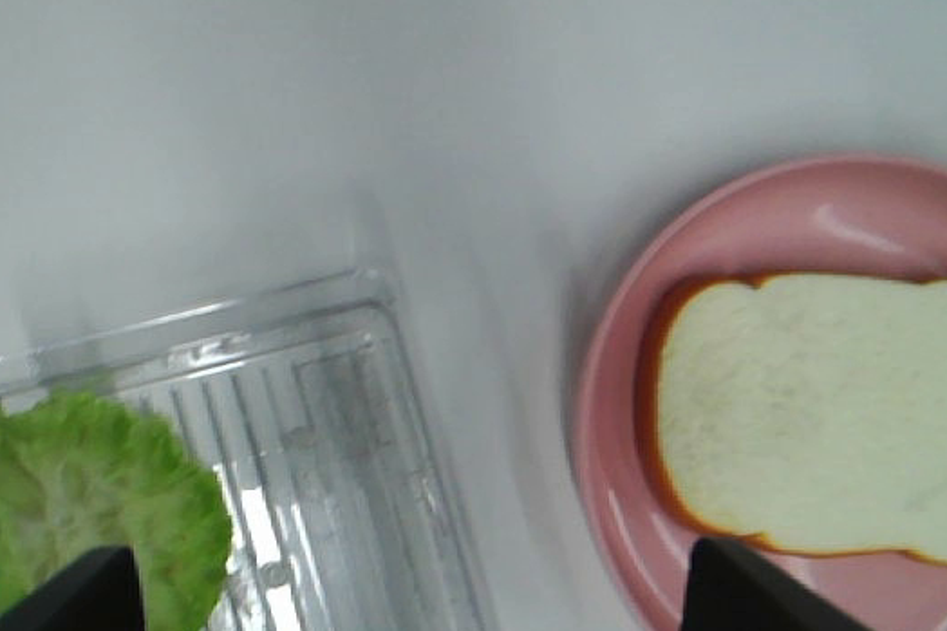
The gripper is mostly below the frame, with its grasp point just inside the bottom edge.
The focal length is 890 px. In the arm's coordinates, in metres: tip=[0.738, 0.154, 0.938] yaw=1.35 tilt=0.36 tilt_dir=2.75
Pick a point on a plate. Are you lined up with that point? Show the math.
Plate: at (881, 216)
Spot straight below the gripper: (361, 451)
Offset right in the picture ≈ 0.188 m
Offset up in the picture ≈ 0.090 m
Picture right, in the arm's axes = (cos(yaw), sin(yaw)) = (cos(1.35), sin(1.35)) = (0.219, 0.976)
Picture up, in the arm's axes = (-sin(yaw), cos(yaw)) = (-0.976, 0.219)
Move = offset right × picture right + offset up × picture up = 0.188 × (0.219, 0.976) + 0.090 × (-0.976, 0.219) = (-0.047, 0.203) m
Target = tip + move = (0.738, 0.154) + (-0.047, 0.203) = (0.691, 0.357) m
Length of the move = √((-0.047)² + 0.203²) = 0.208 m
Lined up (within 0.02 m)? 0.208 ≥ 0.02, so no
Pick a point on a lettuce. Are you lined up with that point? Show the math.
Lettuce: at (82, 472)
Spot straight below the gripper: (361, 451)
Offset right in the picture ≈ -0.095 m
Offset up in the picture ≈ -0.007 m
Picture right, in the arm's axes = (cos(yaw), sin(yaw)) = (cos(1.35), sin(1.35)) = (0.219, 0.976)
Picture up, in the arm's axes = (-sin(yaw), cos(yaw)) = (-0.976, 0.219)
Move = offset right × picture right + offset up × picture up = -0.095 × (0.219, 0.976) + (-0.007) × (-0.976, 0.219) = (-0.014, -0.094) m
Target = tip + move = (0.738, 0.154) + (-0.014, -0.094) = (0.724, 0.060) m
Length of the move = √((-0.014)² + (-0.094)²) = 0.095 m
Lined up (within 0.02 m)? 0.095 ≥ 0.02, so no
